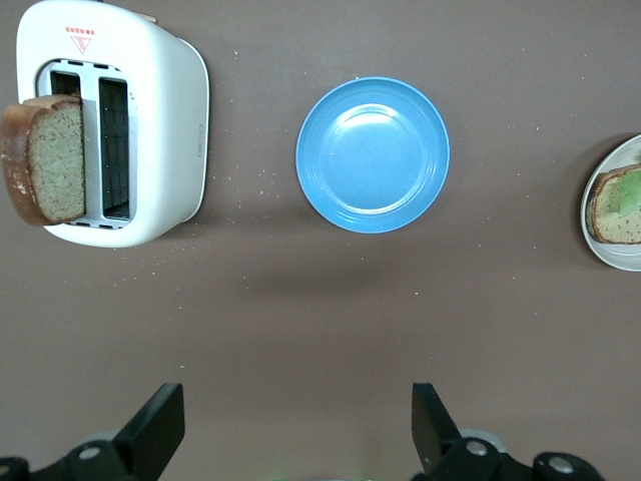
What's the along-axis gap between the gripper tips and the slice near 41,130 in cm? Number only.
Answer:
15.1
What's the along-axis gap between the gripper tips and the blue plate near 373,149 in cm? Number only.
Answer:
36.5
What's the along-axis gap between the gripper tips and the toaster in cm? Number only.
Answer:
19.6
Which way must you shift to be aligned with the blue plate: left or right?
Answer:
right
In this wrist-cam shot, is the toaster on the left or the right side of the fingers?
Answer:
left
